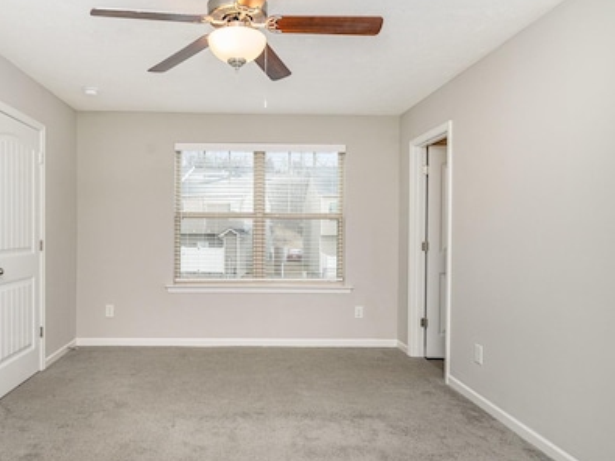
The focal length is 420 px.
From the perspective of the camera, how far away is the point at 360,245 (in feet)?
15.0

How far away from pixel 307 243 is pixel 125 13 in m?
3.15

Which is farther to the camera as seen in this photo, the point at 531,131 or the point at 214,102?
the point at 214,102

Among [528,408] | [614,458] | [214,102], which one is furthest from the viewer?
[214,102]

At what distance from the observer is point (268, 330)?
172 inches

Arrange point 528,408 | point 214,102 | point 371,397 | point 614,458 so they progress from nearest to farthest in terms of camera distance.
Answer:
point 614,458 → point 528,408 → point 371,397 → point 214,102

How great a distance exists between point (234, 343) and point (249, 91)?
249 centimetres

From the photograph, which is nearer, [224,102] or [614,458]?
[614,458]

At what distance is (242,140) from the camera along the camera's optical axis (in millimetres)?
4353

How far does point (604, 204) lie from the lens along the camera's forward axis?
2.22 metres

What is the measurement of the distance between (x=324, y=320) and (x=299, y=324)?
268 millimetres

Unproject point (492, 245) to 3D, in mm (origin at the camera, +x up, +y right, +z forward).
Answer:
(-105, 1201, 3044)

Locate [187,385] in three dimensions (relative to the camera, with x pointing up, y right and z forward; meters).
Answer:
(-1.22, -0.95, 3.16)

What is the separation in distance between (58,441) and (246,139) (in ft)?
10.4

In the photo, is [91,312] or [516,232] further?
[91,312]

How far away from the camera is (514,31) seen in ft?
9.17

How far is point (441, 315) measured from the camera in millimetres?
4364

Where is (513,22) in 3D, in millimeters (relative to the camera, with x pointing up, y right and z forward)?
(1193, 1147, 2673)

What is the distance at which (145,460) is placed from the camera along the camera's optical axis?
81.8 inches

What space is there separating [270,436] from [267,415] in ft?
0.98

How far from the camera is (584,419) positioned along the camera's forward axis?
2.29 metres

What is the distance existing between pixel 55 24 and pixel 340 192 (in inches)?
119

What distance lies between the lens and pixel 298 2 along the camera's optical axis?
2.28 metres
